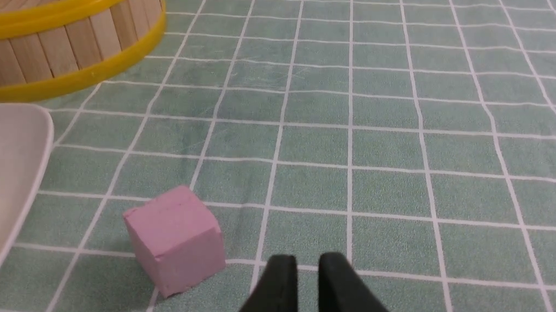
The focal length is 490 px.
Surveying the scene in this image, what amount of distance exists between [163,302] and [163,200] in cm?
5.1

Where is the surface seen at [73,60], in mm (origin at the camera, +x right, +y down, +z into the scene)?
(-154, -73, 380)

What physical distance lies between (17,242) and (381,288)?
0.20 metres

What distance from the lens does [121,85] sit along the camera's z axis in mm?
399

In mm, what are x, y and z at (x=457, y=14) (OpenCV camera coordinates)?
(178, -140, 491)

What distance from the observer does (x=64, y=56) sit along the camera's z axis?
0.37m

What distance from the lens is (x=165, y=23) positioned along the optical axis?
1.564 feet

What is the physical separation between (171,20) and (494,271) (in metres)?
0.36

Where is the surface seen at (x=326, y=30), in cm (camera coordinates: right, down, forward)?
(4.6, -11.9, 46.7)

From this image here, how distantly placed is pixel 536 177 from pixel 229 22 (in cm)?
30.4

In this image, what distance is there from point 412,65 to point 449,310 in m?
0.23

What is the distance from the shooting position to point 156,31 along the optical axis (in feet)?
1.46

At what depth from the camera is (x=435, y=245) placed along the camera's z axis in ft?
0.90

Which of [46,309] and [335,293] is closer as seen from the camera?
[335,293]

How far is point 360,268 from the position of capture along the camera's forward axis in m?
0.26

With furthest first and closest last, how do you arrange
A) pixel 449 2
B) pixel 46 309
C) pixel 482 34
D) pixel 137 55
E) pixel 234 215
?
pixel 449 2 > pixel 482 34 > pixel 137 55 > pixel 234 215 > pixel 46 309

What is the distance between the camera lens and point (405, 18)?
48.5cm

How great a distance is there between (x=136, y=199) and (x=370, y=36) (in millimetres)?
268

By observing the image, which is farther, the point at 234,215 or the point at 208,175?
the point at 208,175

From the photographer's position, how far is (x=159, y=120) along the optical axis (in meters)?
0.36

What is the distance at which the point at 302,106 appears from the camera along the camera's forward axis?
374 millimetres

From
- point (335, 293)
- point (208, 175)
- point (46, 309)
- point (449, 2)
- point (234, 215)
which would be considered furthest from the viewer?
point (449, 2)

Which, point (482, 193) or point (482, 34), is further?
point (482, 34)
